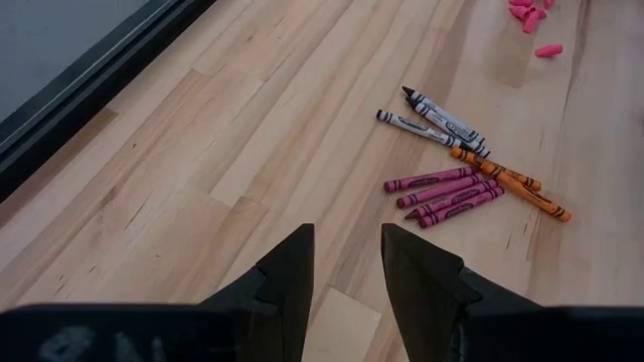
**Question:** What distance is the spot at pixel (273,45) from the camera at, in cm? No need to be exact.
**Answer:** About 34 cm.

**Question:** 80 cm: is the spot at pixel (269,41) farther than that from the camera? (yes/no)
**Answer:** no

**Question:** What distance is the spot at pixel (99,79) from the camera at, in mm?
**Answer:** 285 mm.

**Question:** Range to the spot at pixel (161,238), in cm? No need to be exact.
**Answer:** The depth is 25 cm.

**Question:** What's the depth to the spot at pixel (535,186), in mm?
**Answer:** The camera is 282 mm from the spot at pixel (535,186).

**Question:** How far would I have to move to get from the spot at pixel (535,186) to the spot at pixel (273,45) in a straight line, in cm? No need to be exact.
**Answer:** 29 cm or so.

